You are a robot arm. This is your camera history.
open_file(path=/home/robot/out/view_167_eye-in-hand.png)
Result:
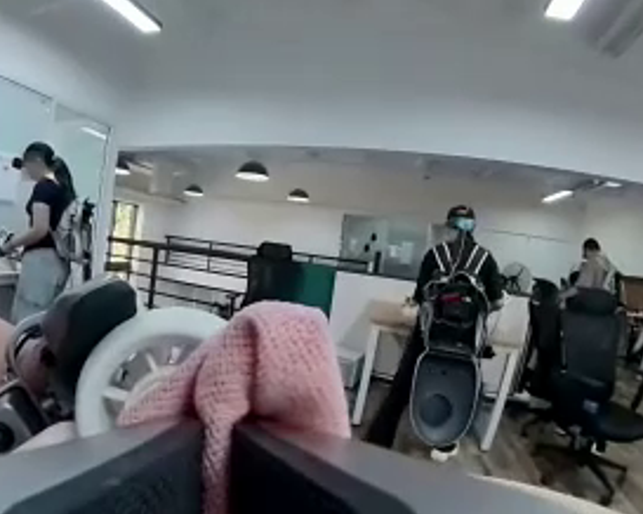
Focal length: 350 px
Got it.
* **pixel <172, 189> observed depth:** 5.15 metres
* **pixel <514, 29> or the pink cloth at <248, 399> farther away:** pixel <514, 29>
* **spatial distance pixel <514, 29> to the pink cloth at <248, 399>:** 4.31 metres
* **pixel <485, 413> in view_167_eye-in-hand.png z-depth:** 2.67 metres
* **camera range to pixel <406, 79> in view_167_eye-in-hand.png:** 3.36 metres
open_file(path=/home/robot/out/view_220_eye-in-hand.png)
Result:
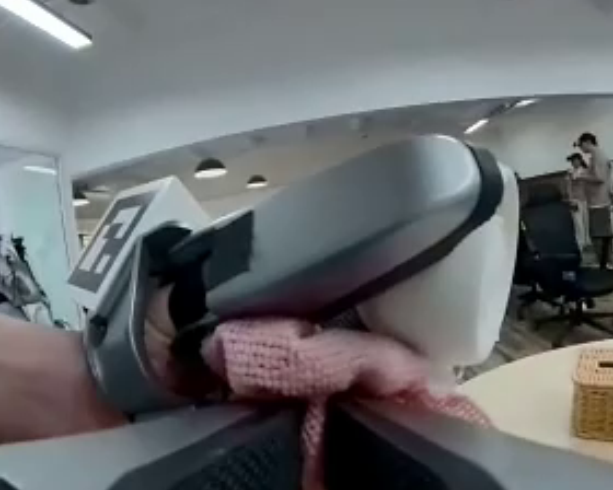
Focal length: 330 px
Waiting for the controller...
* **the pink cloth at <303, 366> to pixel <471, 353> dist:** 0.05 metres
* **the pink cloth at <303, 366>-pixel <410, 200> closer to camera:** pixel <410, 200>
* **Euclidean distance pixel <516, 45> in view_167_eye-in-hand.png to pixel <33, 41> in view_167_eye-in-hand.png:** 4.81 metres
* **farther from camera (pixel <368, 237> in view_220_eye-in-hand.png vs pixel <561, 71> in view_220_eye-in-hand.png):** pixel <561, 71> in view_220_eye-in-hand.png
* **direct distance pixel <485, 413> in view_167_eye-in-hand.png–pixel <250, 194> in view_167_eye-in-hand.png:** 4.20 metres
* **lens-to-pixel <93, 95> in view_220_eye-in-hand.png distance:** 3.40 metres
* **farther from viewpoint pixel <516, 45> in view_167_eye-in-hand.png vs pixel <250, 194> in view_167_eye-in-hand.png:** pixel <250, 194> in view_167_eye-in-hand.png
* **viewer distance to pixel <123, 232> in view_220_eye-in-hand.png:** 0.13 metres
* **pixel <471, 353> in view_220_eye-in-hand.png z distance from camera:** 0.09 metres
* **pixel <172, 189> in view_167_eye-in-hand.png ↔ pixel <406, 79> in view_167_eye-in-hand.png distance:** 3.70 metres
